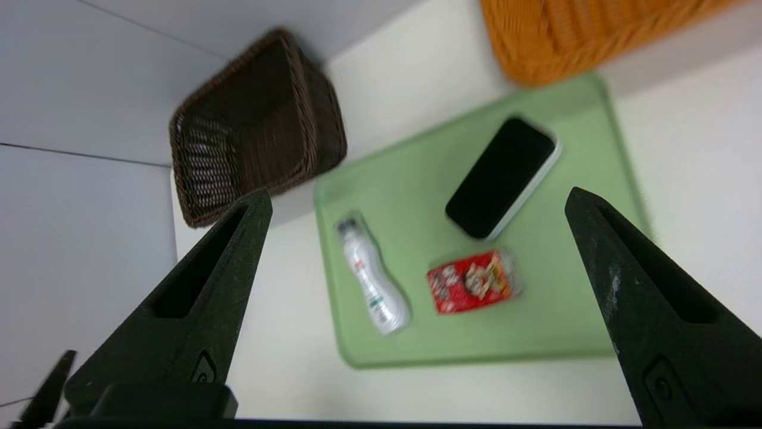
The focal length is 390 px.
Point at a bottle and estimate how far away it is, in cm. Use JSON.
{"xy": [384, 301], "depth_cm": 44.8}
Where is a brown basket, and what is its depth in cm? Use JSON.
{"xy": [258, 137], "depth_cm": 64.5}
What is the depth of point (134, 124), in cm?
64.5
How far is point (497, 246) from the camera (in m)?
0.411
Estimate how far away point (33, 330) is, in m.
0.598
